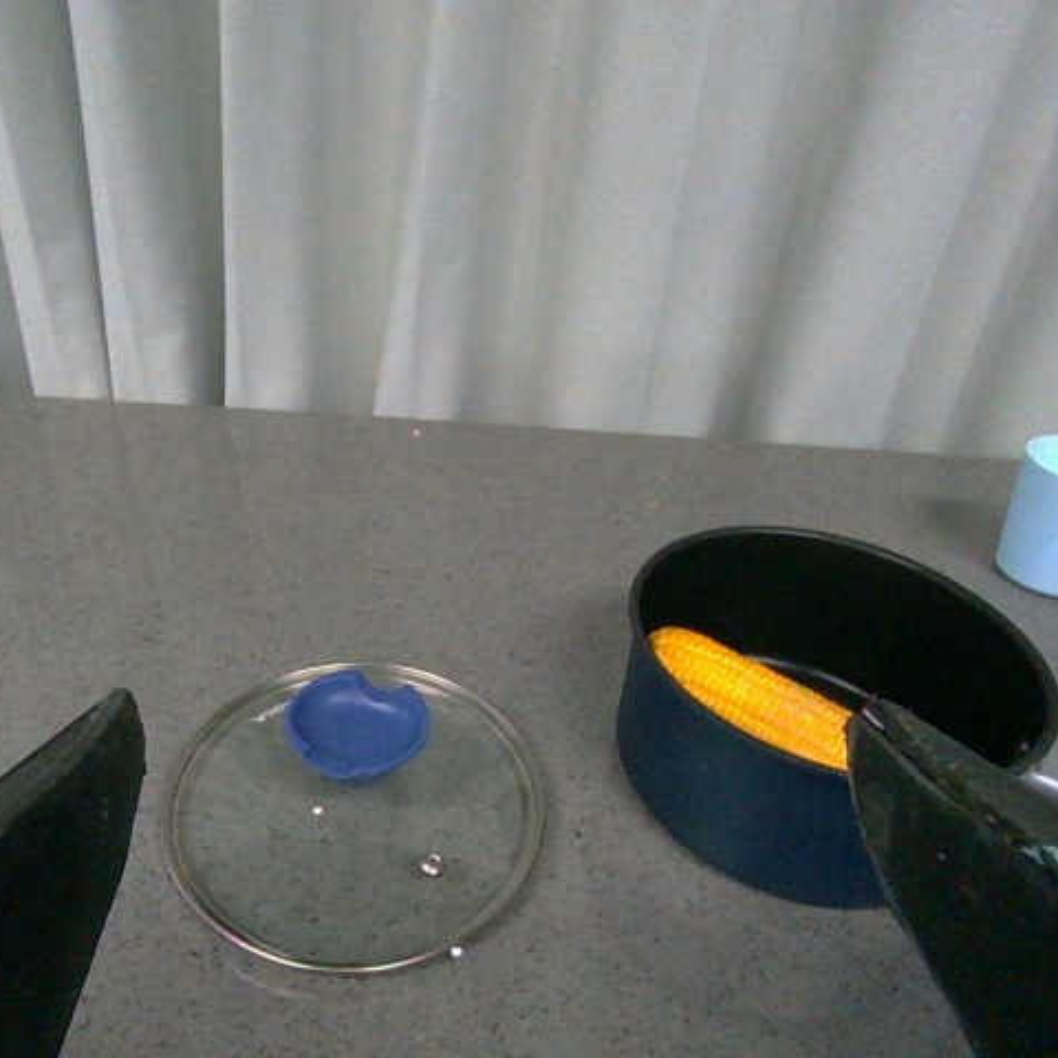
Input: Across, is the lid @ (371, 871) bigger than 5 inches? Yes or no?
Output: Yes.
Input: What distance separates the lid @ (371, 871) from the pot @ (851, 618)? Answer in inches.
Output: Approx. 10.7 inches.
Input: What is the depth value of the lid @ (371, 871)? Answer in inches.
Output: Approx. 14.4 inches.
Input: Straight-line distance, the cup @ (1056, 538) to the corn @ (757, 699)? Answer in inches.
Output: Approx. 11.4 inches.
